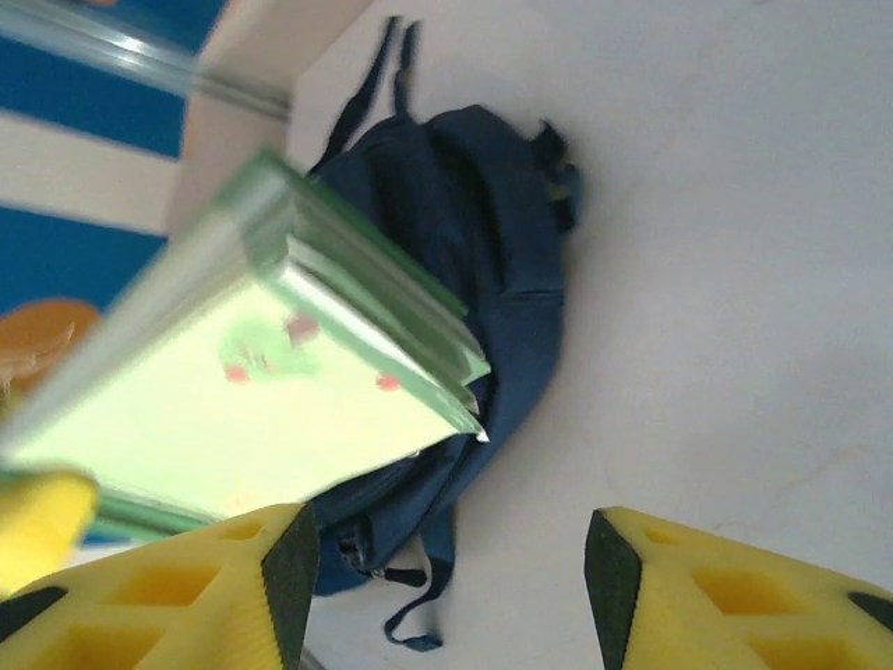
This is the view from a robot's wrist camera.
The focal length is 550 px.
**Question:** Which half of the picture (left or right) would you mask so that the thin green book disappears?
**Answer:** left

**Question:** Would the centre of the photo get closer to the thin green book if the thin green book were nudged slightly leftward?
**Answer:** no

